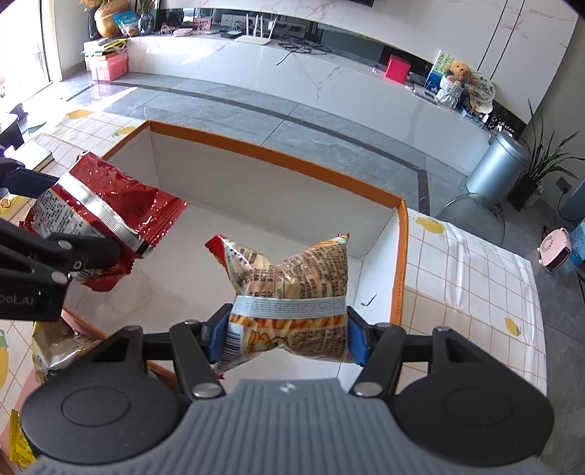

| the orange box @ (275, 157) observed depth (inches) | 10 |
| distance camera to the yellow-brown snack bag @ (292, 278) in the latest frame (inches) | 5 |
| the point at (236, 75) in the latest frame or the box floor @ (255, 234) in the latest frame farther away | point at (236, 75) in the latest frame |
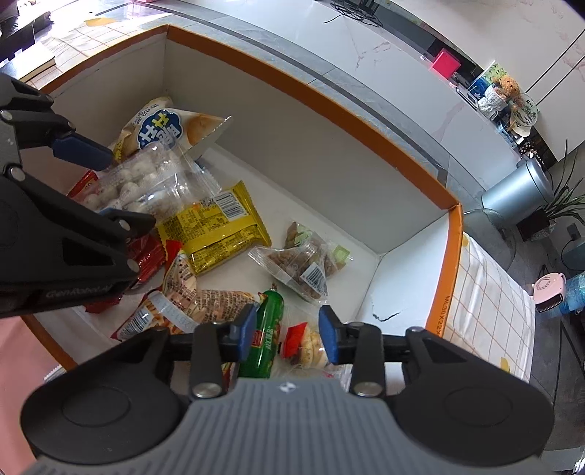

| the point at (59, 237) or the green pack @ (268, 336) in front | point at (59, 237) |
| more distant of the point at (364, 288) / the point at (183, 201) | point at (364, 288) |
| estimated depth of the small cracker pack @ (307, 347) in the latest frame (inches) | 7 |
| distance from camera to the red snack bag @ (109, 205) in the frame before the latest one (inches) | 6 |
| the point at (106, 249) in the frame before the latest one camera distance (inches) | 5 |
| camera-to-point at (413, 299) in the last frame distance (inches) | 7 |
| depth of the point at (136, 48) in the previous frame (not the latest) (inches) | 53 |
